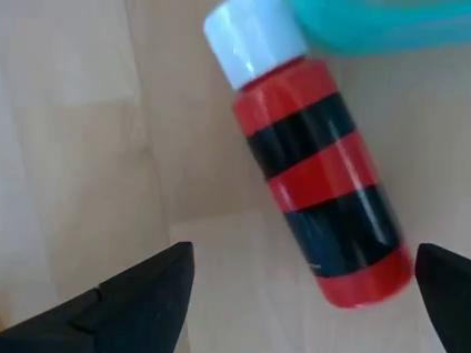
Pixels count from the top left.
Query: Am I to the right of the green tray at x=454, y=23, meaning I should slide left?
Result: No
Query: From the gripper's perspective, how far above or below its aim is the green tray at x=454, y=23? (Unit: mm)
Result: 69 mm up
Query: The green tray at x=454, y=23 — how far ahead of the fingertips along the approach axis? (Unit: mm)
Result: 46 mm
